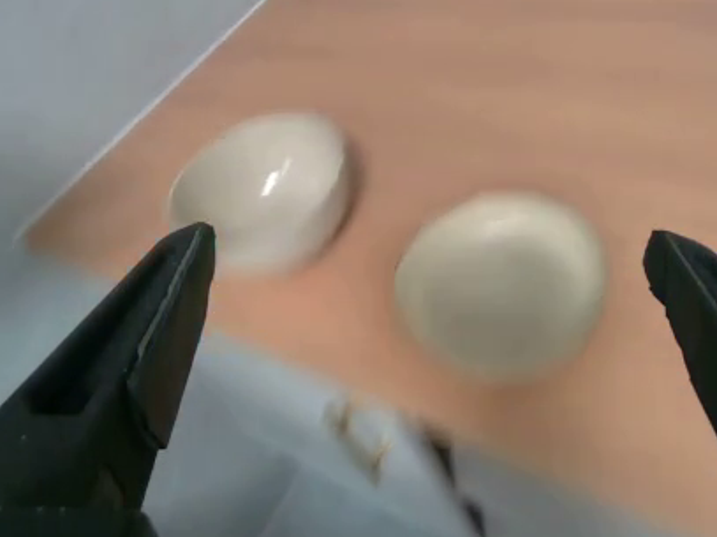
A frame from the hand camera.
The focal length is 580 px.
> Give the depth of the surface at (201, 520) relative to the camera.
Around 102 cm.
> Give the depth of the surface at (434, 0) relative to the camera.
Around 70 cm.
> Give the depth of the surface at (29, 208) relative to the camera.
Around 61 cm.
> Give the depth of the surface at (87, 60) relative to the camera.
Around 61 cm.
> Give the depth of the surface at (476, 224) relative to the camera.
Around 44 cm.
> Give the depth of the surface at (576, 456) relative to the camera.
Around 32 cm.
